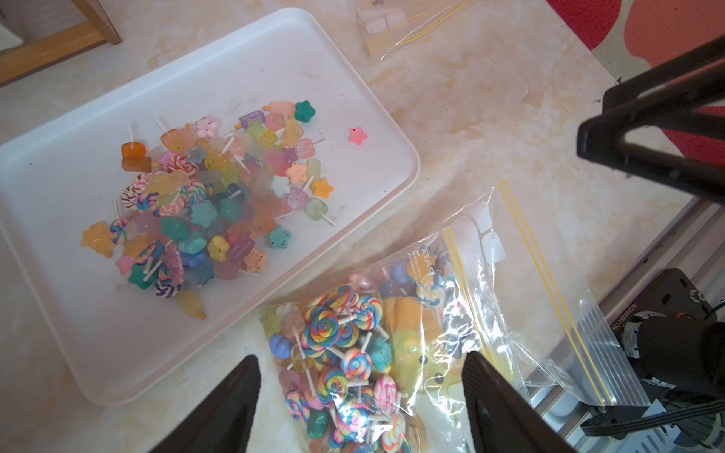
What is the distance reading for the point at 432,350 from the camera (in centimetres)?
21.1

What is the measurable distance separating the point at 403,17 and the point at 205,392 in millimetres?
480

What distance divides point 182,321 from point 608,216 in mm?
503

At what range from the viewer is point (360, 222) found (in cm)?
27.4

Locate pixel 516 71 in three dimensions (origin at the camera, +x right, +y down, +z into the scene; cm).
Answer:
(22.4, -20.0, 35.8)

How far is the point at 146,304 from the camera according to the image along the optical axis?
242 mm

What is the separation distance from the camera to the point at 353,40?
1.108 ft

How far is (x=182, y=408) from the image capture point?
8.98 inches

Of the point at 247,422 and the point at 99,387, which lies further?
the point at 99,387

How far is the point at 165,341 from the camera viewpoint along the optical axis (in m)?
0.237

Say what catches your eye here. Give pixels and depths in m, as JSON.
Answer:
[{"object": "ziploc bag", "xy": [431, 313], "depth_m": 0.218}, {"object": "marble table", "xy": [509, 117], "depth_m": 0.339}, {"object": "bagged candies", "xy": [337, 333], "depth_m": 0.210}]

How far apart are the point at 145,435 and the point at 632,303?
20.27 inches

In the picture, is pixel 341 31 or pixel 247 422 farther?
pixel 341 31

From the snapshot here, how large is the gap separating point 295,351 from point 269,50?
32.5cm

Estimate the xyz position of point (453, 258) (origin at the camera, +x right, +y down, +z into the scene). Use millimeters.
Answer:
(88, 31, 232)

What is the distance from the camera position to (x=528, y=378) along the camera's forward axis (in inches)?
10.10

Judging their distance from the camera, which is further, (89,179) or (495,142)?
(495,142)

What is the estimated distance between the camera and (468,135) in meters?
0.326
